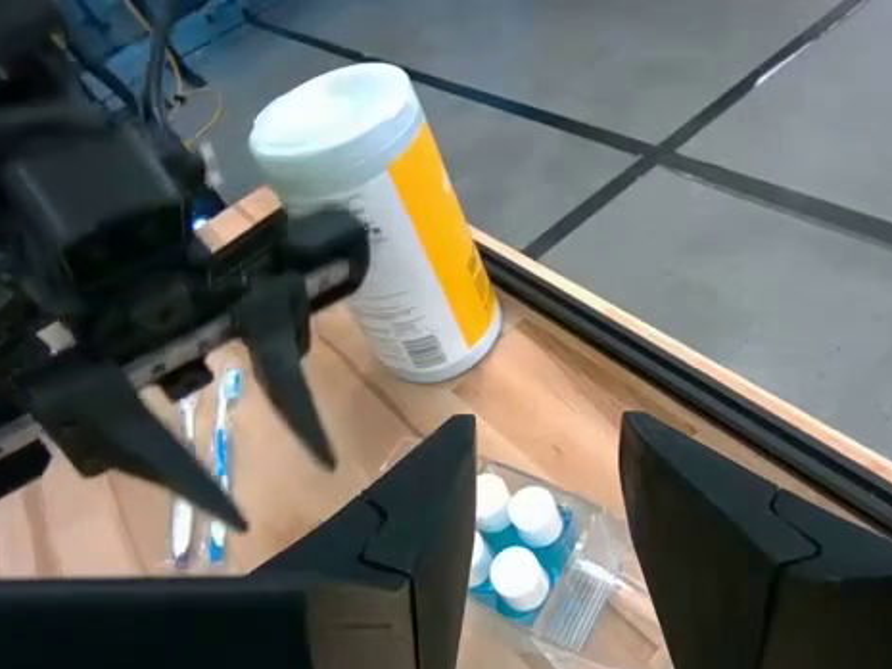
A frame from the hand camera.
### Which way to the yellow label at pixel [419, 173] from the tool tip, left or right?
left

### camera image wise should i go up or down to be aiming at the yellow label
up

### How far ahead of the fingertips is the yellow label, measured along the gripper's pointing direction, in cm? Digits only.
29.5

